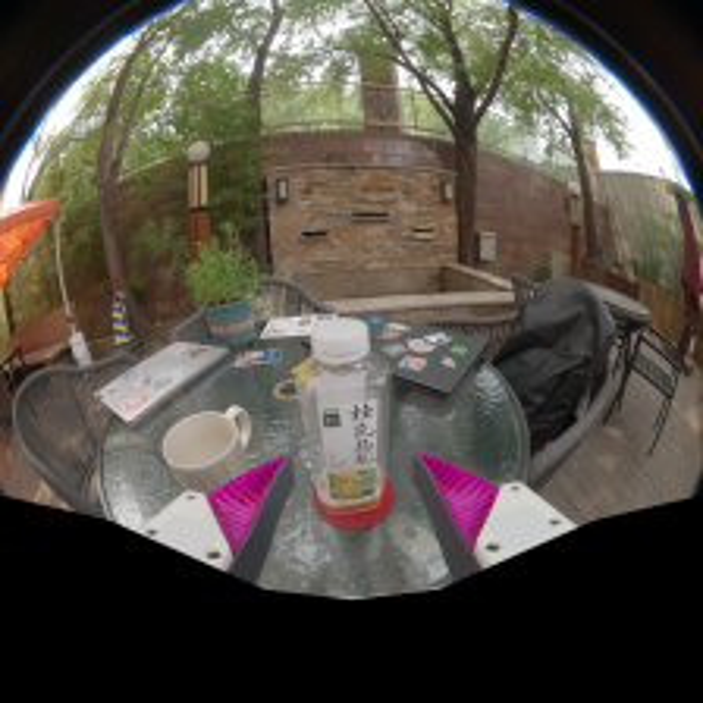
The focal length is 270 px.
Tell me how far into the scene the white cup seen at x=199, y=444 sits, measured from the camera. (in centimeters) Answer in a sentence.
The distance from the camera to the white cup seen at x=199, y=444 is 26.6 centimeters.

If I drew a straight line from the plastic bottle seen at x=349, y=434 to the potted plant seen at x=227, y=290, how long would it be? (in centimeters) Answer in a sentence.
Measured point to point, the plastic bottle seen at x=349, y=434 and the potted plant seen at x=227, y=290 are 55.3 centimeters apart.

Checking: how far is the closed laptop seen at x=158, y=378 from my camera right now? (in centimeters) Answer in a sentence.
The camera sees the closed laptop seen at x=158, y=378 at a depth of 47.4 centimeters.

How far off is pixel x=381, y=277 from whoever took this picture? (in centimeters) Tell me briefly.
The distance between the lens and pixel x=381, y=277 is 354.7 centimeters.

